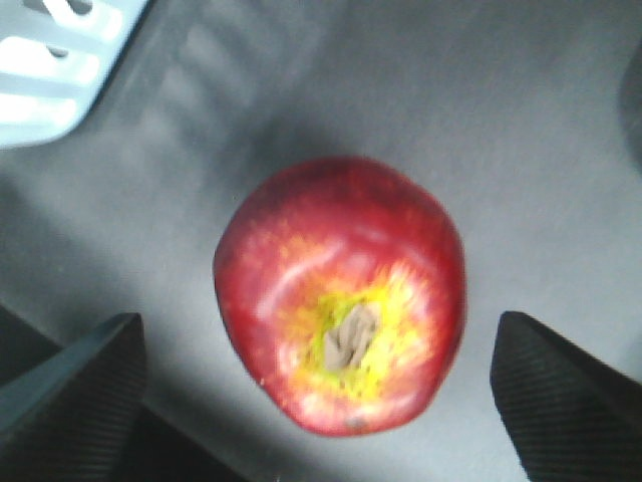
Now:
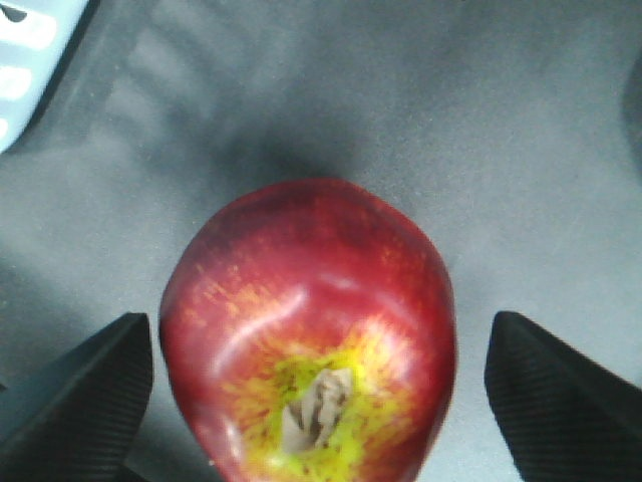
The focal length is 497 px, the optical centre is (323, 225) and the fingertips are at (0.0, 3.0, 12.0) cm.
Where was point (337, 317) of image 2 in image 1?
[369, 261]
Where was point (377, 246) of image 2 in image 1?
[402, 207]
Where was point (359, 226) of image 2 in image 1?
[387, 192]
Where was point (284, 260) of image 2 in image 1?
[326, 215]
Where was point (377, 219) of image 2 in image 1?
[401, 188]
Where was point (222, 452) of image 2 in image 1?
[272, 370]
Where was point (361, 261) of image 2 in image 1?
[389, 218]
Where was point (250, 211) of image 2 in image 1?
[293, 179]
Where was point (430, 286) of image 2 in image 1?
[446, 242]
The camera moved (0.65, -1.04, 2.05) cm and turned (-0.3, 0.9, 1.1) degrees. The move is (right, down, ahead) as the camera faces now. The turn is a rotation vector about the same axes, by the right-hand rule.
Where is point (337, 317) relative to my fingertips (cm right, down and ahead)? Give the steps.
Same point in image 1: (369, 261)
Lens distortion: small
Without the rotation = (369, 261) rotated by (0.3, -0.9, -1.1) degrees = (362, 258)
Parallax in y = 258 - 317 = -59 px
Pixels from centre = 258 - 225 = 33 px
Depth = (focal length × move down - pixels from centre × move ahead) / parallax = (497 × (-1.04) - 33 × 2.05) / (-59) = (-516.88 - 67.65) / (-59) = -584.53 / (-59) = 9.9 cm
Right of the camera = (x - centre x) × depth / focal length = (337 - 323) × 9.9 / 497 = 0.3 cm
Down from the camera = (y - centre y) × depth / focal length = (317 - 225) × 9.9 / 497 = 1.8 cm
Offset = (right, down, depth) - fingertips = (0.3, 1.8, 9.9) - (0.0, 3.0, 12.0) = (0.3, -1.2, -2.1) cm
Is that point where the fingertips would close? no
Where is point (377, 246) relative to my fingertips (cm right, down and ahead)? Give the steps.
Same point in image 1: (402, 207)
Lens distortion: small
Without the rotation = (402, 207) rotated by (0.3, -0.9, -1.1) degrees = (394, 203)
Parallax in y = 203 - 246 = -43 px
Pixels from centre = 203 - 225 = -22 px
Depth = (focal length × move down - pixels from centre × move ahead) / parallax = (497 × (-1.04) - (-22) × 2.05) / (-43) = (-516.88 - (-45.1)) / (-43) = -471.78 / (-43) = 11.0 cm
Right of the camera = (x - centre x) × depth / focal length = (377 - 323) × 11.0 / 497 = 1.2 cm
Down from the camera = (y - centre y) × depth / focal length = (246 - 225) × 11.0 / 497 = 0.5 cm
Offset = (right, down, depth) - fingertips = (1.2, 0.5, 11.0) - (0.0, 3.0, 12.0) = (1.2, -2.5, -1.0) cm
Is that point where the fingertips would close? no
